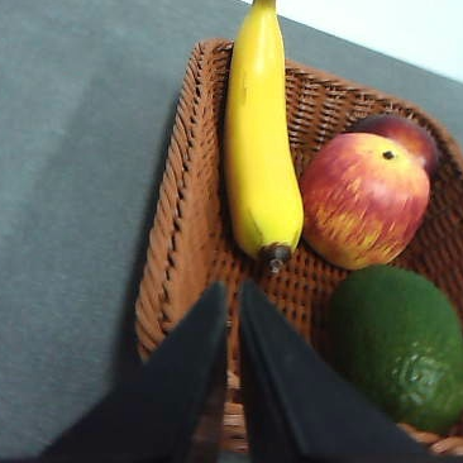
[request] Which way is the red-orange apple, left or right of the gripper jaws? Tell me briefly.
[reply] Hmm, right.
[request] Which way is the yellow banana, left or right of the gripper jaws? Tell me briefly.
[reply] Hmm, right.
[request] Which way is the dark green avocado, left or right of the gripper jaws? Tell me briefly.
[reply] Hmm, right.
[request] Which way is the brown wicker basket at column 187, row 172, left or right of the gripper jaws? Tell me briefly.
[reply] Hmm, left.
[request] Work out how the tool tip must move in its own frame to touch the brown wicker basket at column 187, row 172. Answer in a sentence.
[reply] The gripper should go 2.1 centimeters to the left, 2.4 centimeters down and 13.4 centimeters forward.
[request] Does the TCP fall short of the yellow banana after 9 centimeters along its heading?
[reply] Yes.
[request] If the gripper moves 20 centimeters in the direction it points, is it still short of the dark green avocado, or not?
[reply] No.
